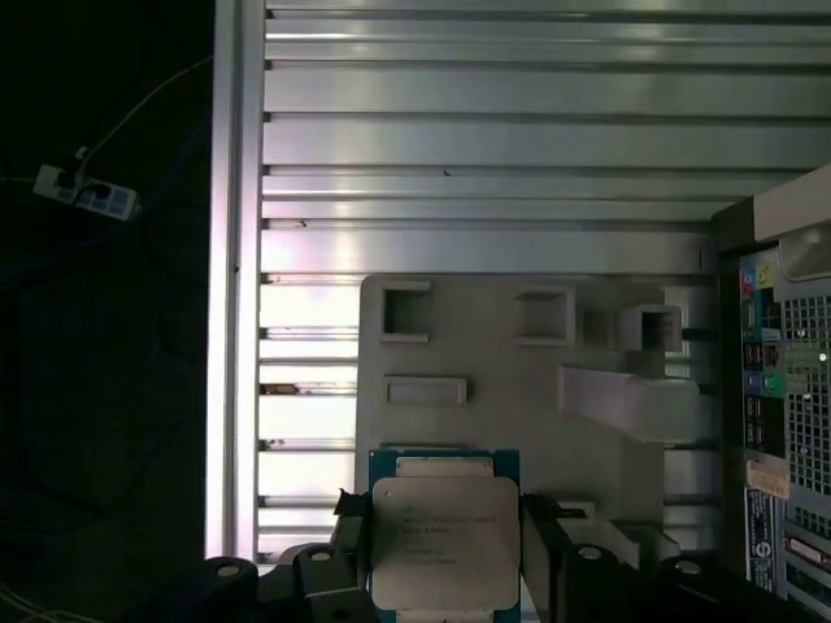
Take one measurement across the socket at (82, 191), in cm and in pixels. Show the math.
Physical span ≈ 24.1 cm
Edges: (37, 178), (138, 208)
Span in the image = sqrt((138 - 37)^2 + (208 - 178)^2) = 105 px
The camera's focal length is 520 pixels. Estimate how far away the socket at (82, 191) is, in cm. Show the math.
Depth = focal length * physical span / span in the image = 520 * 24.1 / 105 = 119.4 cm
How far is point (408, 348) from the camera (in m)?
0.362
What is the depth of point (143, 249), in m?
1.190
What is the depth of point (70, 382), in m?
1.176
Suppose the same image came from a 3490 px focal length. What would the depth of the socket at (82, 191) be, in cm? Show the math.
Depth = focal length * physical span / span in the image = 3490 * 24.1 / 105 = 801.0 cm
